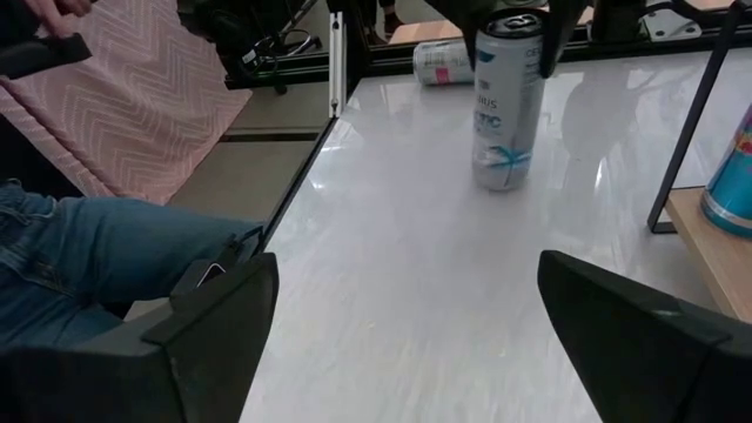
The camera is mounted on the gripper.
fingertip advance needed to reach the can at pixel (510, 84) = 22 cm.
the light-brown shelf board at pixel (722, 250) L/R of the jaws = Right.
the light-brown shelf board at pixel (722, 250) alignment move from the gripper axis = 22 cm right / 6 cm down.
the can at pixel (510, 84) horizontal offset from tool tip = 10 cm right.
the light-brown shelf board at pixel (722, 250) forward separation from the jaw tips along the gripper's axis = 13 cm.
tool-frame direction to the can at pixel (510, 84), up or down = Up.
